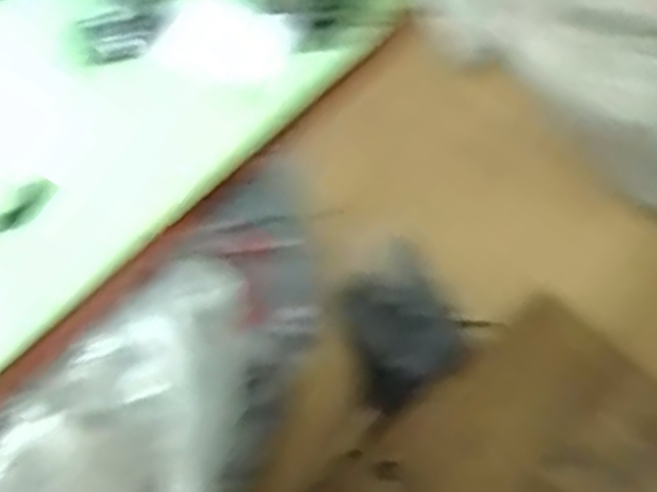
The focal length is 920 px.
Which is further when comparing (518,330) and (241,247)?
(518,330)

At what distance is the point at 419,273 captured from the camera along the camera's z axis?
1597 mm

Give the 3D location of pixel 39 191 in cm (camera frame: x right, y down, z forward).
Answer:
(-31.2, -5.8, 103.2)

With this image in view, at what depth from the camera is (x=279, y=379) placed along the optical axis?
3.889 feet

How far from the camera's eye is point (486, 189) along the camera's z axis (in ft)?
5.991

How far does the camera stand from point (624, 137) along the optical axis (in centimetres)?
176.6

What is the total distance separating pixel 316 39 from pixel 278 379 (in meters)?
0.425

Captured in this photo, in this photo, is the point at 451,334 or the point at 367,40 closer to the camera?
the point at 367,40

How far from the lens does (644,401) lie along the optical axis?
1374 millimetres

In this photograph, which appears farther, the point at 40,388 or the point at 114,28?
the point at 114,28

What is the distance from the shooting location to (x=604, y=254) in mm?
1794

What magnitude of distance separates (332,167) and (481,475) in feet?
2.208

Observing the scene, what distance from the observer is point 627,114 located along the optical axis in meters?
1.739

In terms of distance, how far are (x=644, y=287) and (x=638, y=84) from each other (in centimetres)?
38.7

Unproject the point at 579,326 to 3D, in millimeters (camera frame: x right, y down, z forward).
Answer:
(402, 128, 1440)

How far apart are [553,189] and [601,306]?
259 mm

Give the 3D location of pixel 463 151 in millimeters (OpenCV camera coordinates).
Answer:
(271, -188, 1833)

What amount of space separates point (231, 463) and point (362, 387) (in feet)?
2.005

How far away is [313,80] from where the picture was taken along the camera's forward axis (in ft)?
3.536

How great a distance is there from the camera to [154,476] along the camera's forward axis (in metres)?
0.939

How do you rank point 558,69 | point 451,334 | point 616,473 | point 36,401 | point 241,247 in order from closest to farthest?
1. point 36,401
2. point 241,247
3. point 616,473
4. point 451,334
5. point 558,69

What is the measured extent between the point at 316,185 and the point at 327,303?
0.855ft

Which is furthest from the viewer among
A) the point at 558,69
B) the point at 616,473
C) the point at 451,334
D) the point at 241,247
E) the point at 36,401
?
the point at 558,69
